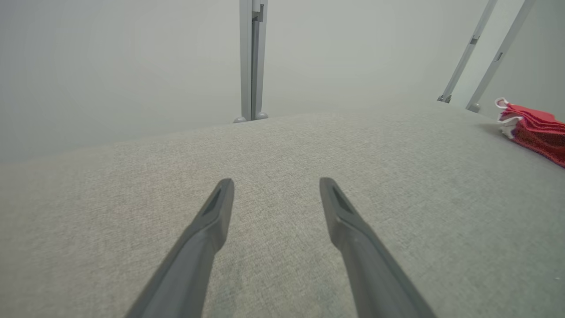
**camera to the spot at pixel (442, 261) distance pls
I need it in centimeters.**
14.0 centimeters

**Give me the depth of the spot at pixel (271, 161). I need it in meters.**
0.220 meters

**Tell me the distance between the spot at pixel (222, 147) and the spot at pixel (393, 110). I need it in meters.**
0.324 meters

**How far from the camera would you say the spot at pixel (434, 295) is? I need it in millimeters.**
123 millimeters

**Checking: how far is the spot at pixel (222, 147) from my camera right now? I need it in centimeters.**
24.2 centimeters

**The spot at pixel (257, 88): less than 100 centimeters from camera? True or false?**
true

